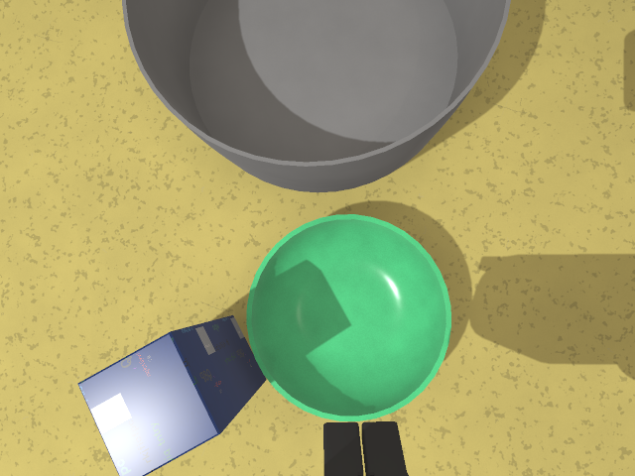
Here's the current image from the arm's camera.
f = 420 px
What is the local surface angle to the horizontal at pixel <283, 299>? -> 40°
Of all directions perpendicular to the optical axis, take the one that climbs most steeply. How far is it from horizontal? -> 8°
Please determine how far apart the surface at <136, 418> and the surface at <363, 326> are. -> 143 mm
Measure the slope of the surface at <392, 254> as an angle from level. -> 47°
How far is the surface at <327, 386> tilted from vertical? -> 43°
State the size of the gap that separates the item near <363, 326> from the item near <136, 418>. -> 9 mm
